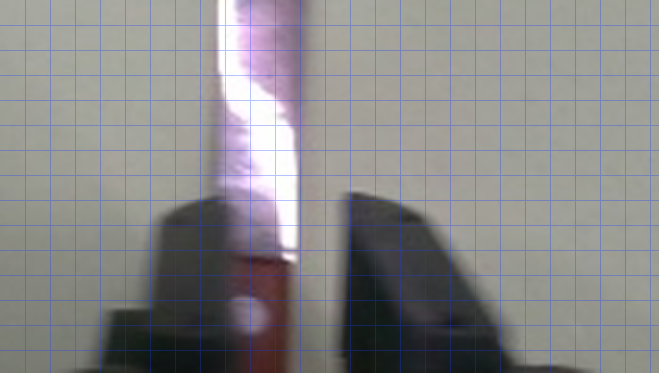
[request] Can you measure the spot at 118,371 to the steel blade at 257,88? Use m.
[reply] about 0.082 m
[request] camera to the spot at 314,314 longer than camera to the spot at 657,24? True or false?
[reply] false
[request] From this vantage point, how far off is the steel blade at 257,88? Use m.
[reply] about 0.146 m
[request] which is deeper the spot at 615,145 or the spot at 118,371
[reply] the spot at 615,145
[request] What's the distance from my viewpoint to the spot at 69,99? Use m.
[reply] about 0.145 m
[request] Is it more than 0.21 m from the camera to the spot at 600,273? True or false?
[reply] false
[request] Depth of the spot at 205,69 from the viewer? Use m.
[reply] about 0.148 m
